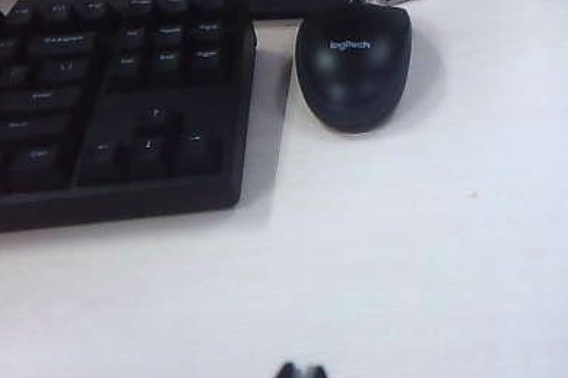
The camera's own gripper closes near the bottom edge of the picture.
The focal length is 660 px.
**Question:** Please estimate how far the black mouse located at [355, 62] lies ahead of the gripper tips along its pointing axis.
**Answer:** About 9.1 inches.

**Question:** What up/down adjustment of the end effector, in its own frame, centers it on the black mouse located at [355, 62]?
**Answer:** 2.3 inches down.

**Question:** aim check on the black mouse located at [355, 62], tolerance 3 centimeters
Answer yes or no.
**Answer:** no

